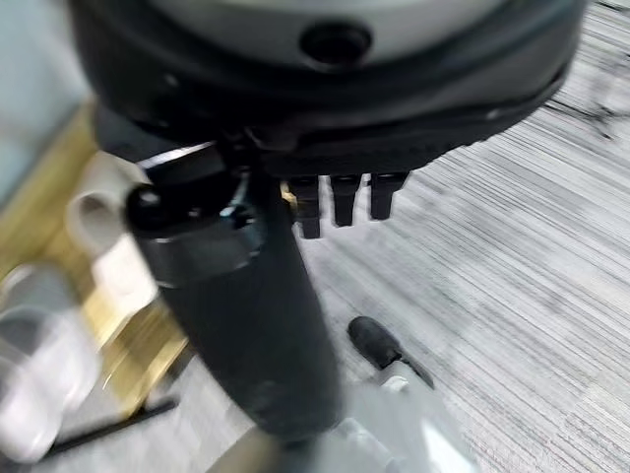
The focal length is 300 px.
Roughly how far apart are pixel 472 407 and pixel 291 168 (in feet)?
1.942

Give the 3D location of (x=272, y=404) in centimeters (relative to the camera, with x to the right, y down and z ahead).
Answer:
(-1.4, 5.3, 10.0)

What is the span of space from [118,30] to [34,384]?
0.534 m

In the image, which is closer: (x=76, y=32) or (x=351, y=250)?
(x=76, y=32)

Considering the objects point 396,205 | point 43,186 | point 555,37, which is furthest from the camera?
point 396,205

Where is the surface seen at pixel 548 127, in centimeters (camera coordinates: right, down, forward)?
(44.5, -22.4, 56.4)

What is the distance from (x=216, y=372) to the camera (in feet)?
0.283

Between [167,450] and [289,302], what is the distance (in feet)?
2.476

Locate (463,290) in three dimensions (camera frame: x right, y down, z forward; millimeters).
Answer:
(271, 80, 541)

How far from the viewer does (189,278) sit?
64 mm

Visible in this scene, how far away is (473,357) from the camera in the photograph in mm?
516

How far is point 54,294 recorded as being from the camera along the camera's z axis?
1.377ft

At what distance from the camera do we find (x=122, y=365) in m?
0.572

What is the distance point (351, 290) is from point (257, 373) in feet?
1.687

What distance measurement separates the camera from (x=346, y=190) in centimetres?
13.6

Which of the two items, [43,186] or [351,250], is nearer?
[43,186]

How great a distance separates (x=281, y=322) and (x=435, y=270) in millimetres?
535

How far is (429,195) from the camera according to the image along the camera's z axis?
1.940ft

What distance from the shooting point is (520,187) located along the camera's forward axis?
554mm

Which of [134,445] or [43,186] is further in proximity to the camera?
[134,445]

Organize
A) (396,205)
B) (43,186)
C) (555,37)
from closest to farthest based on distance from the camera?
(555,37), (43,186), (396,205)

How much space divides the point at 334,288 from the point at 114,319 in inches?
14.58

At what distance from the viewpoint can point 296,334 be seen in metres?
0.084
